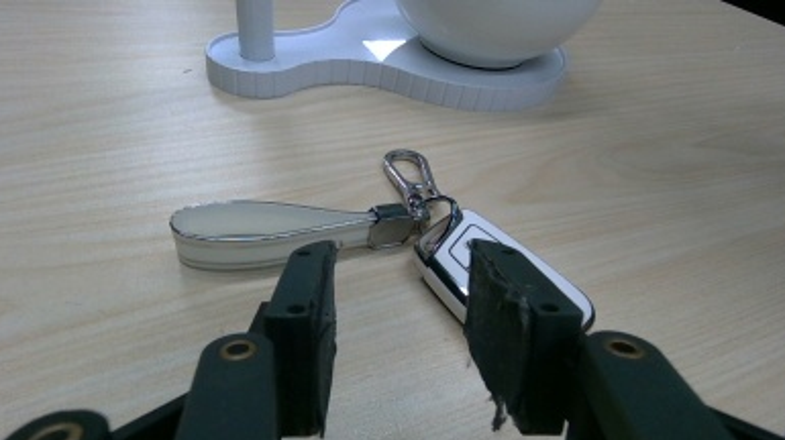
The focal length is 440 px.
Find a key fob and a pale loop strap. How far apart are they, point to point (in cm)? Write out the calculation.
Key fob: at (443, 243), depth ~ 16.4 cm
Pale loop strap: at (233, 235), depth ~ 15.3 cm
Offset across the image ~ 7.5 cm
Depth offset = 16.4 - 15.3 = 1.1 cm
Straight-line distance = sqrt(offset across the image**2 + depth offset**2) = sqrt(7.5**2 + 1.1**2) = 7.6 cm
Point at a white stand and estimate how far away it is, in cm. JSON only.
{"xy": [361, 49], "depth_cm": 27.1}
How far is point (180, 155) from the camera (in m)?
0.20
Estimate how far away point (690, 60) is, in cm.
37.8
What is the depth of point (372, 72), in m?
0.27
